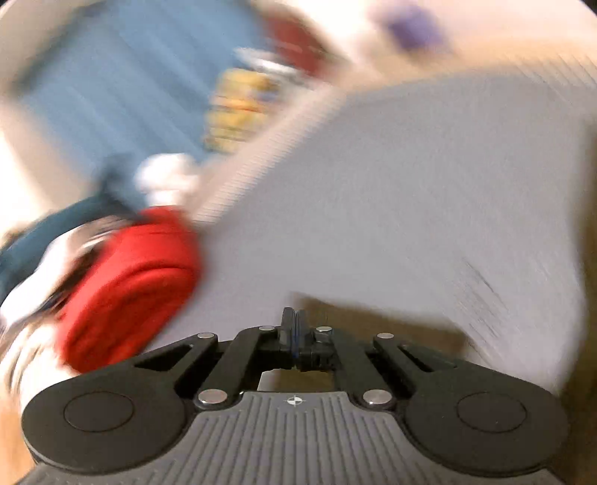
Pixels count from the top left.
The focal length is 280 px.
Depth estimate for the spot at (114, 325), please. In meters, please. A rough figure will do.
It's 0.64 m away.

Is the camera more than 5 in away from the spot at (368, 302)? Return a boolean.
True

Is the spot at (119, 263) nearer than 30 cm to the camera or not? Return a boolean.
False

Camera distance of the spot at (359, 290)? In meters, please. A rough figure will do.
I'd estimate 0.32 m.

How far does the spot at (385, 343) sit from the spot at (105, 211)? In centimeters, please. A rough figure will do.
The distance is about 91 cm.

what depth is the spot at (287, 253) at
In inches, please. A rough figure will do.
It's 20 in away.

